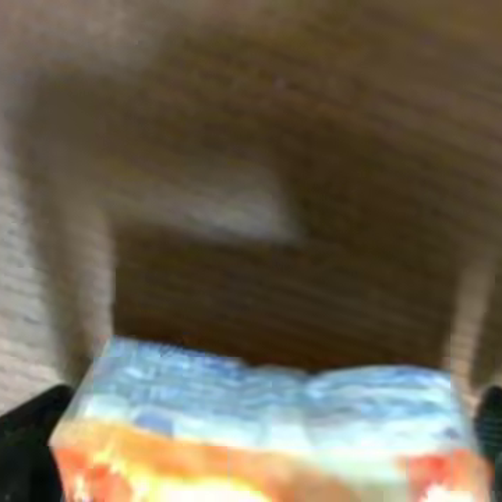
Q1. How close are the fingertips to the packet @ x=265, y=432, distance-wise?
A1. ~2.0 cm

